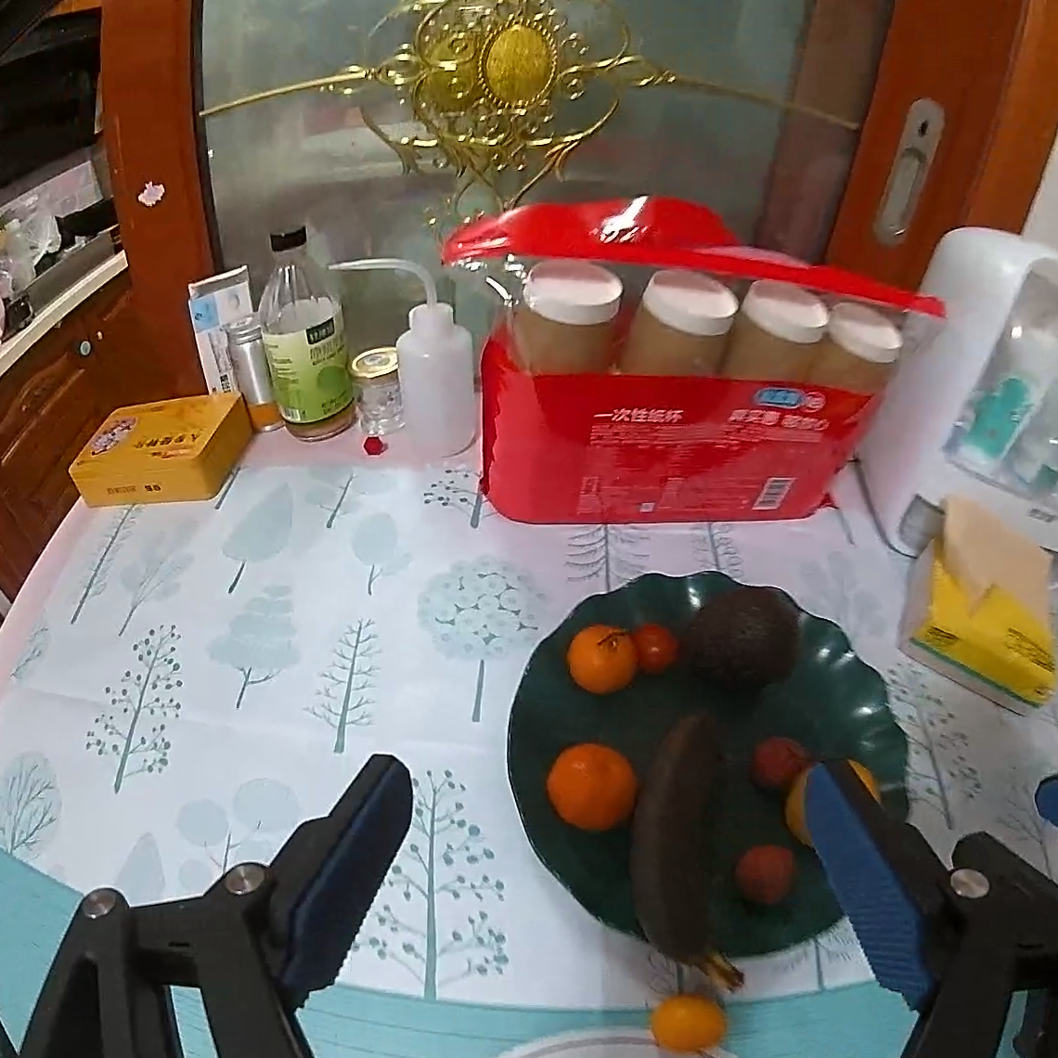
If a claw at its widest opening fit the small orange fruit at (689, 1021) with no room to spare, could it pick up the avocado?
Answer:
no
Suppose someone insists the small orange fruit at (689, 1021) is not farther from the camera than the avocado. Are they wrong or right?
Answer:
right
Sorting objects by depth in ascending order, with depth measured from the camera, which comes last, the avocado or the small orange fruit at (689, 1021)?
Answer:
the avocado
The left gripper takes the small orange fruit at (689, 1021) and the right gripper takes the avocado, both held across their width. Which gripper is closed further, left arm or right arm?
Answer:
left arm
